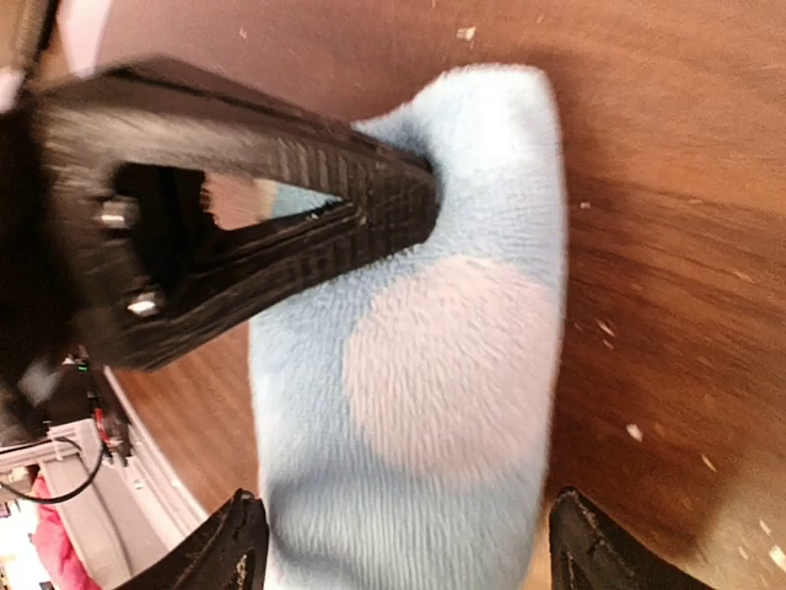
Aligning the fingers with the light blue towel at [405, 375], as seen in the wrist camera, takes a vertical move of 4.1 centimeters up.
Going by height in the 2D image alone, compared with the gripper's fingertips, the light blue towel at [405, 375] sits higher.
